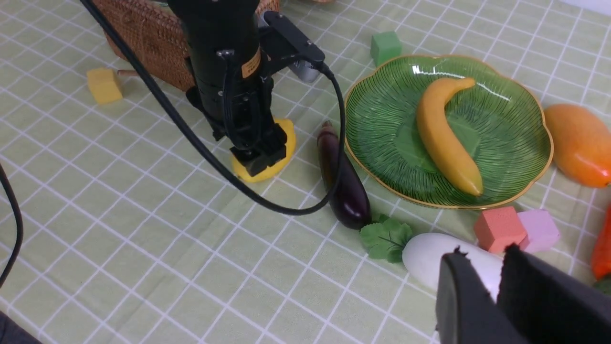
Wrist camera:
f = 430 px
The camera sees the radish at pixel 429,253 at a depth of 16.7 inches.
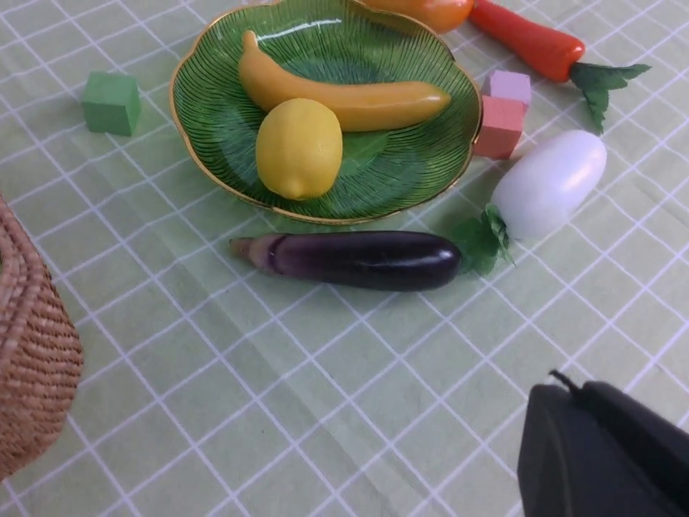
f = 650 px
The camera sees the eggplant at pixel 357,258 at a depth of 17.2 inches.
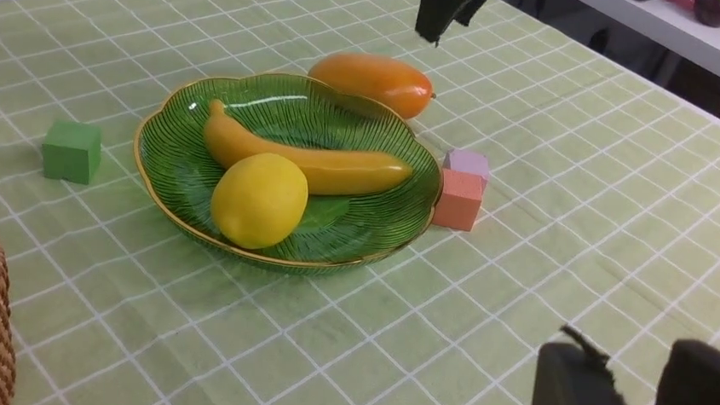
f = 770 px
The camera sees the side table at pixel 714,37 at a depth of 45.6 inches.
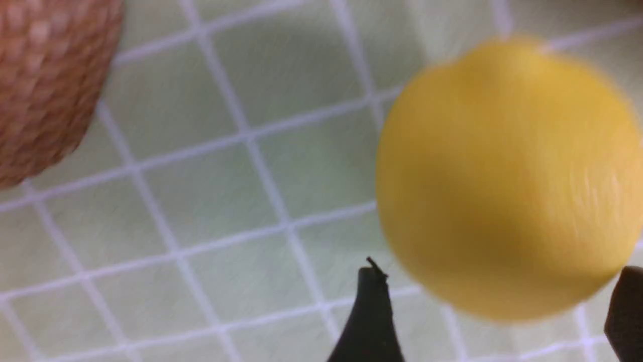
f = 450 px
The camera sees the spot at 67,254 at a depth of 7.2 inches.
